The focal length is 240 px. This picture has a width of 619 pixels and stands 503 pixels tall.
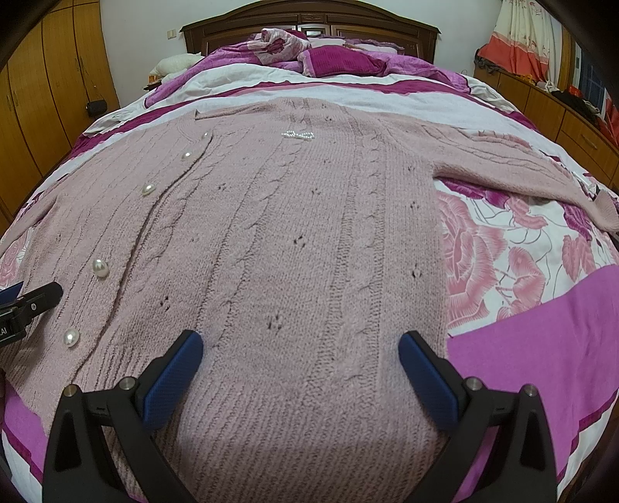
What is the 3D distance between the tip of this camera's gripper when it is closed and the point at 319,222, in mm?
60

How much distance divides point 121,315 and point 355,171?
18.8cm

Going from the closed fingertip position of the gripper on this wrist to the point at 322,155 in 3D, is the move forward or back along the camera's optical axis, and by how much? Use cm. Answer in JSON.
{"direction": "forward", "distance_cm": 6.2}

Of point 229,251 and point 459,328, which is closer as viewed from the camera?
point 459,328

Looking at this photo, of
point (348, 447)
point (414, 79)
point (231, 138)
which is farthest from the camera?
point (414, 79)

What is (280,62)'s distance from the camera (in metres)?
0.576

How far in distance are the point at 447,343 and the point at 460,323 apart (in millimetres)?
13

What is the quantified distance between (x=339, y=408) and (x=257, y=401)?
32 mm

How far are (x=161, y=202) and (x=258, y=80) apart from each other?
593 mm

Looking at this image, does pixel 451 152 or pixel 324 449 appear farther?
pixel 451 152

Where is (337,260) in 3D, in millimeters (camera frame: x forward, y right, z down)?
(122, 16, 0)

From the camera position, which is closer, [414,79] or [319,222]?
[319,222]

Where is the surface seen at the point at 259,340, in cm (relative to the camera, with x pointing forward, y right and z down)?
(9.8, -2.0, 3.5)

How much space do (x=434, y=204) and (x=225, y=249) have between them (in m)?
0.137

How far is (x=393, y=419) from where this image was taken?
7.2 cm

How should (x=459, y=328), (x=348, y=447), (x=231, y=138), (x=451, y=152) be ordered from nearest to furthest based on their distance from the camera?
(x=348, y=447)
(x=459, y=328)
(x=451, y=152)
(x=231, y=138)

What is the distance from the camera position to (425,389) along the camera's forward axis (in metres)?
0.071

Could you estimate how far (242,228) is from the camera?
0.454 ft

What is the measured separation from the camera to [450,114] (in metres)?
0.279

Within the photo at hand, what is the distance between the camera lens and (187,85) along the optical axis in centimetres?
53.5

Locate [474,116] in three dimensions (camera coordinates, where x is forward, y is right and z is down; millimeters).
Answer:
(274, 290, -248)

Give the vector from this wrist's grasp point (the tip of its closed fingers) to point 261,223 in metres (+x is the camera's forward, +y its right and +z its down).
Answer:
(0.011, -0.028, -0.059)

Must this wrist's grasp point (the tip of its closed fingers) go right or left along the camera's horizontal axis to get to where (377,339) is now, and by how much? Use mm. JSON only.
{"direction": "right", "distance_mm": 30}

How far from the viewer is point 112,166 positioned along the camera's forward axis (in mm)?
239

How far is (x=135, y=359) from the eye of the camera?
89mm

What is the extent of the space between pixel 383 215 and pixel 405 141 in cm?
11.5

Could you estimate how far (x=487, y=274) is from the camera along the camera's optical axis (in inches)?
4.43
